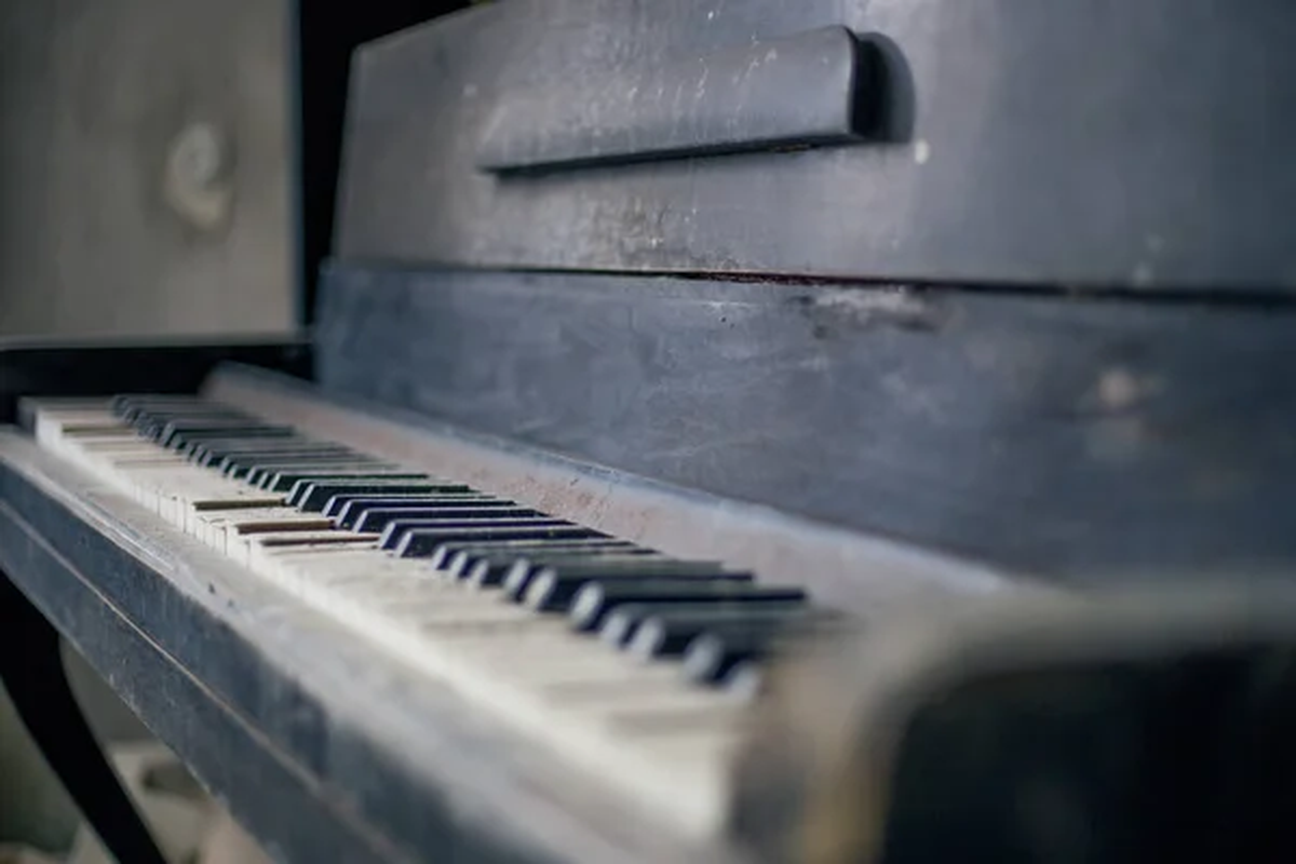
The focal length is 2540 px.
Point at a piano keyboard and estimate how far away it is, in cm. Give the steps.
Pixel: (465, 590)
Edges: (31, 402), (744, 713)
Apparent span = √((744 - 31)² + (713 - 402)²) = 778 px
Actual span ≈ 75.0 cm
Distance = focal length · actual span / apparent span = 2540 · 75.0 / 778 = 244.9 cm
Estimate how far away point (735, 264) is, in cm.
294.7
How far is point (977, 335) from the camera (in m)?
2.520
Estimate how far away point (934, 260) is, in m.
2.589
